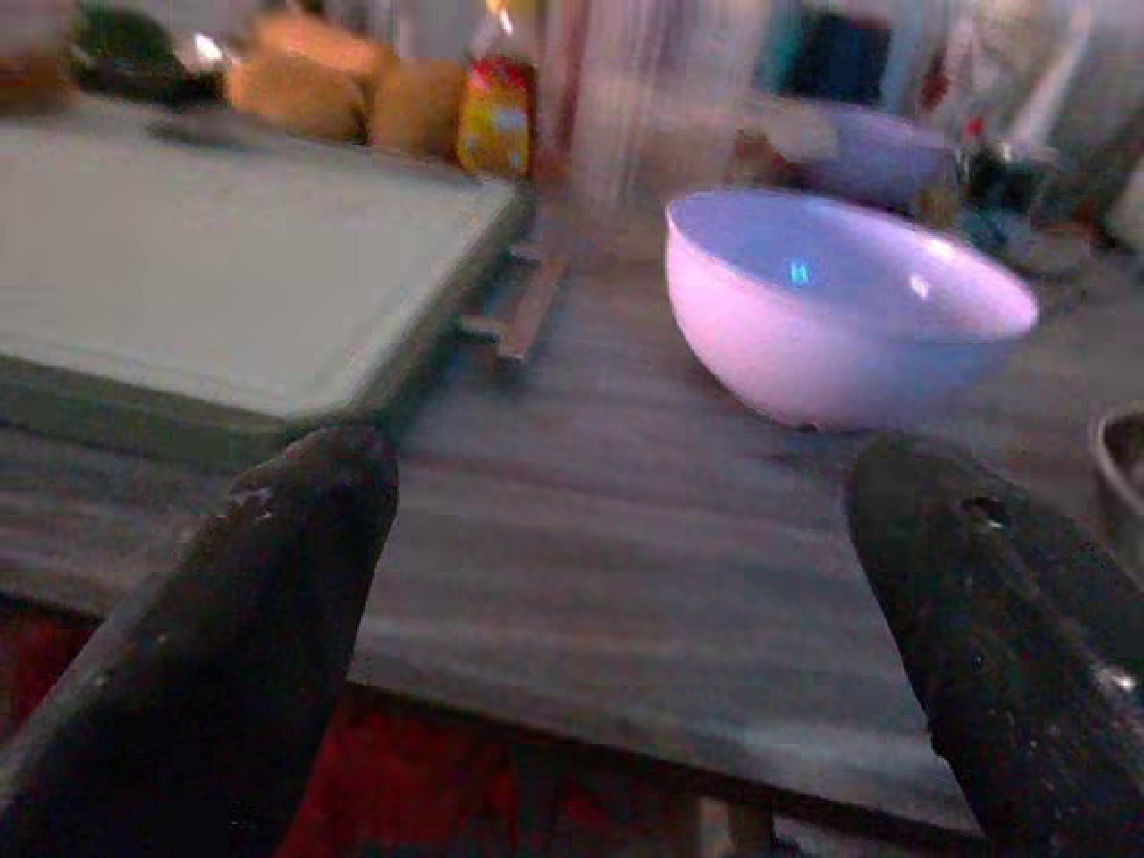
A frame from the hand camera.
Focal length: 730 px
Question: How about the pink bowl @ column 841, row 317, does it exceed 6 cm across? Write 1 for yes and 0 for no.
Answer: 1

